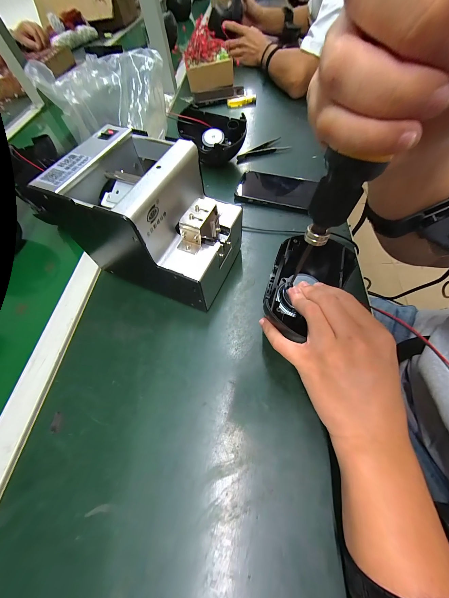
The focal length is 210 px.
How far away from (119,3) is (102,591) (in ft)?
6.964

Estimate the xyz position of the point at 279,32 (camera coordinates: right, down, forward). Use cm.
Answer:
(21.2, -103.1, 82.1)

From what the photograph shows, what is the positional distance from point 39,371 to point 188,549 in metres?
0.252

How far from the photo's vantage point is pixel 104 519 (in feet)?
0.652

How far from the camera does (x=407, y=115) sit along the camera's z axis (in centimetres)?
8.8

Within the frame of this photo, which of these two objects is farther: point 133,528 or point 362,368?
point 133,528

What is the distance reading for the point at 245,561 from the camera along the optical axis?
0.178m

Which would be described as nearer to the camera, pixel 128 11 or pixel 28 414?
pixel 28 414

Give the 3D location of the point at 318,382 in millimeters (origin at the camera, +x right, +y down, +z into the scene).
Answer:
(78, 69, 176)

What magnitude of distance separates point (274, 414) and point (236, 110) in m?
0.736

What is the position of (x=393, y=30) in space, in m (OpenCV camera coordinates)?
(0.059, -0.094, 0.075)

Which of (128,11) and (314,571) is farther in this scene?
(128,11)

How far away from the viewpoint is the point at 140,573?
0.182 m

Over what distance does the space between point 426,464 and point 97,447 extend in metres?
0.435

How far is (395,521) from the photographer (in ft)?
0.457

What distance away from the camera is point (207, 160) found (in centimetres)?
42.3

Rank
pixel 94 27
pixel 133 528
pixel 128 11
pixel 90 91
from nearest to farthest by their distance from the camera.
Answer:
pixel 133 528, pixel 90 91, pixel 94 27, pixel 128 11

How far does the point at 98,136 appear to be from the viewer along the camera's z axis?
0.238 m

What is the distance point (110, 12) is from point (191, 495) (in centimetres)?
201.7

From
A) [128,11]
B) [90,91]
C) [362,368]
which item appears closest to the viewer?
[362,368]

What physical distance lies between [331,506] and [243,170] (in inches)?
20.80

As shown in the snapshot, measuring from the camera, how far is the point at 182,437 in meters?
0.225

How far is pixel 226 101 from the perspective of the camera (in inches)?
23.13
